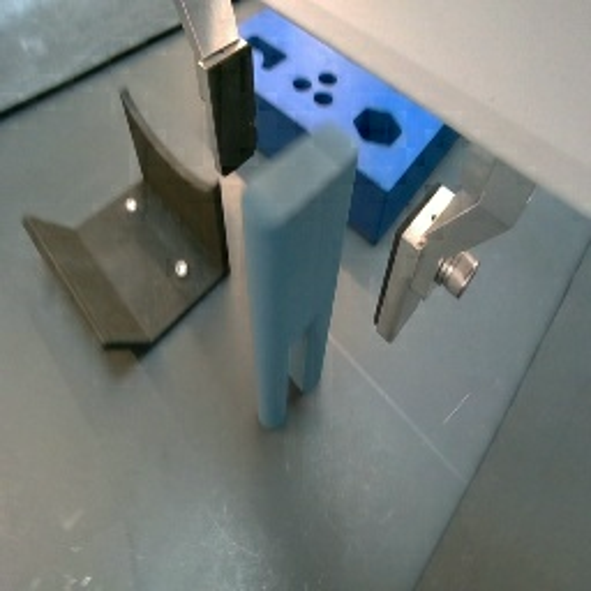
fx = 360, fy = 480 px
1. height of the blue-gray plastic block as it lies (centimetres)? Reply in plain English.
As it sits, the blue-gray plastic block is 15.0 cm tall.
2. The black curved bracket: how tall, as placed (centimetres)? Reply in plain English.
In this pose, the height of the black curved bracket is 6.1 cm.
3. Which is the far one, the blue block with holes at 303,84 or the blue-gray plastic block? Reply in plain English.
Measured from the camera, the farther of the blue block with holes at 303,84 and the blue-gray plastic block is the blue block with holes.
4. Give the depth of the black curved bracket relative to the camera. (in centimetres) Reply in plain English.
The image puts the black curved bracket at a depth of 30.1 cm.
